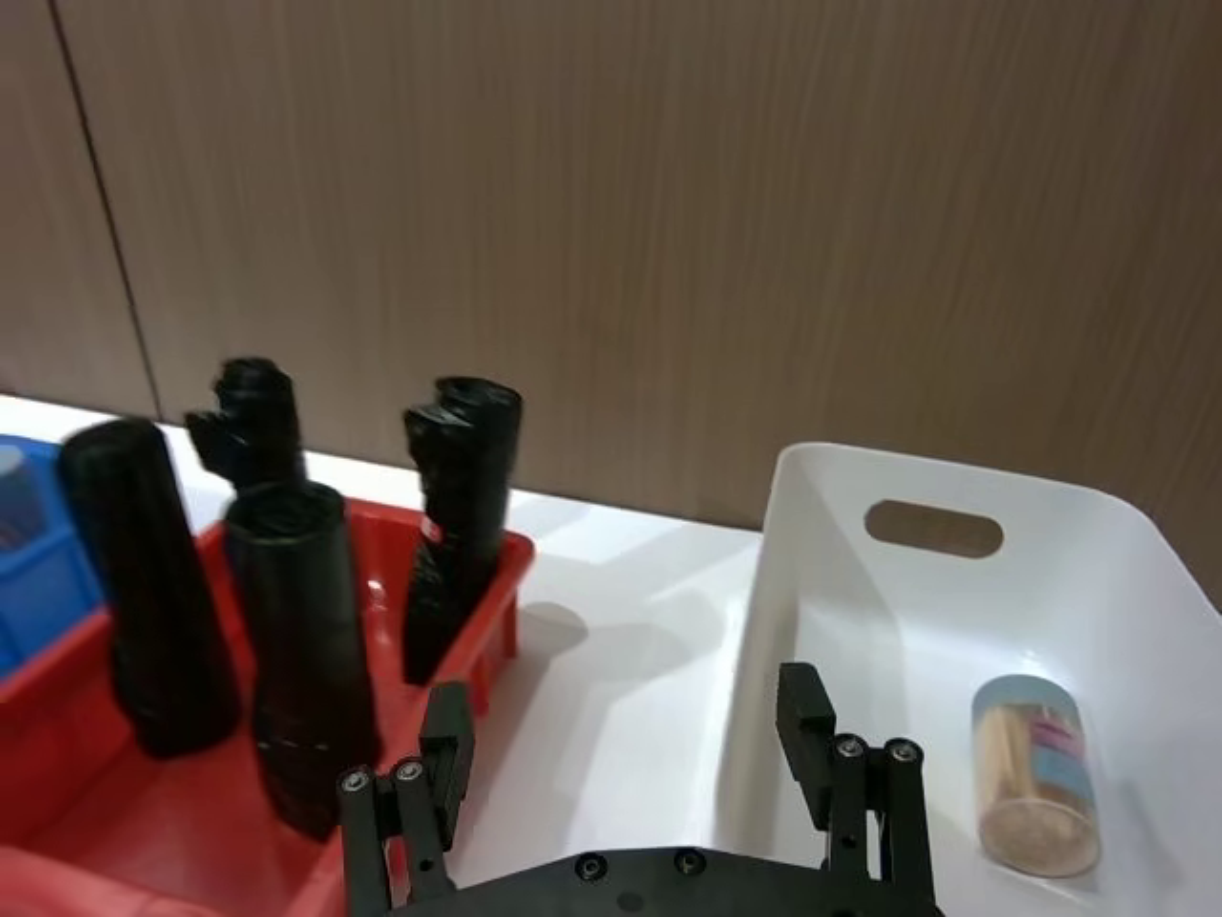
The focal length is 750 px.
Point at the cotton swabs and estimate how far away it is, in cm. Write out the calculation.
Pixel: (1032, 774)
Endpoints: (1029, 678), (1041, 876)
Size in the image = sqrt((1041 - 1029)^2 + (876 - 678)^2) = 198 px
True size: about 8.7 cm
Distance = focal length * true size / size in the image = 750 * 8.7 / 198 = 33.0 cm
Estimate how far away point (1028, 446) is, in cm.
49.6
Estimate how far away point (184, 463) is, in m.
0.63
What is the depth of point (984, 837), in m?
0.33
